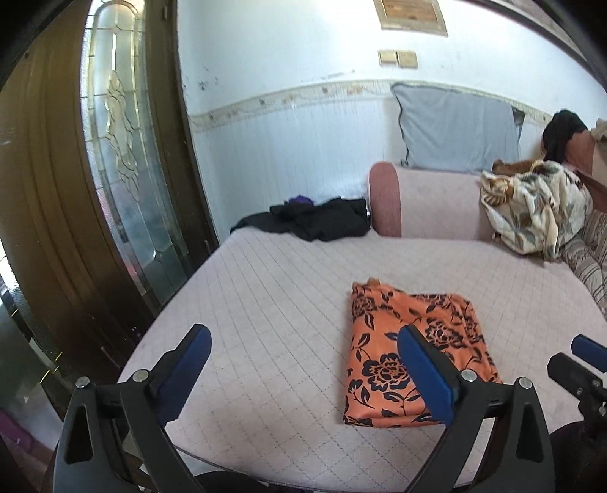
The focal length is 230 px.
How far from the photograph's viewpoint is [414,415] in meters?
0.238

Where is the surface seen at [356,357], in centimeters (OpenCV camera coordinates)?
(8.3, 14.4, 32.0)

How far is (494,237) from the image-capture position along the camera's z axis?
2.103ft

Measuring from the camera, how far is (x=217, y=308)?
54.4 centimetres

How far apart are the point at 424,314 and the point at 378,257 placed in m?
0.295

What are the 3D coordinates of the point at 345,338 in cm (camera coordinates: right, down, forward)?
(8.4, 14.7, 41.8)

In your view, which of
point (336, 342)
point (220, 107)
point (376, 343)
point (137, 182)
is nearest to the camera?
point (376, 343)

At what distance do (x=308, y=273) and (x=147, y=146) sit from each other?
87.4cm

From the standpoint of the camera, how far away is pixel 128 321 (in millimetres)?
666

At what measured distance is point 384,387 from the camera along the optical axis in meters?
0.264

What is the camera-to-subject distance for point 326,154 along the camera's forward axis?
951 mm

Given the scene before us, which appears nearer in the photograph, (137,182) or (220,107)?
(137,182)

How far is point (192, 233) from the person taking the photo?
1101mm

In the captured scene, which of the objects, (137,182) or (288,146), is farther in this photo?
(288,146)

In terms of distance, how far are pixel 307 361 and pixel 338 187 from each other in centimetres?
82.3

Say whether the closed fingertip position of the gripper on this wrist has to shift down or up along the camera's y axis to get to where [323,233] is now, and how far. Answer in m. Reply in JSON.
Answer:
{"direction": "up", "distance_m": 0.118}

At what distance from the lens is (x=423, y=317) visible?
14.23 inches

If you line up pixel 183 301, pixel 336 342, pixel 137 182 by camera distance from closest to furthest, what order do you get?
pixel 336 342
pixel 183 301
pixel 137 182

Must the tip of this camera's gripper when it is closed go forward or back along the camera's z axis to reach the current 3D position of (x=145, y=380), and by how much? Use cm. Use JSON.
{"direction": "back", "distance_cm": 6.7}

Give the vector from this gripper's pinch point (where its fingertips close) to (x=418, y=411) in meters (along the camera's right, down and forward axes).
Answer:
(0.154, 0.163, 0.101)

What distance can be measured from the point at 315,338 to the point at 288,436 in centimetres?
19.5

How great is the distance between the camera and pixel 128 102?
616 millimetres

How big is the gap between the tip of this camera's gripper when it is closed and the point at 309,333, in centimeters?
33.2

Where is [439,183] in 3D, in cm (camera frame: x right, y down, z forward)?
(49.3, -27.2, 69.9)

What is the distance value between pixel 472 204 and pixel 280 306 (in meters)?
0.728

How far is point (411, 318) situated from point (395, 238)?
40.3 centimetres
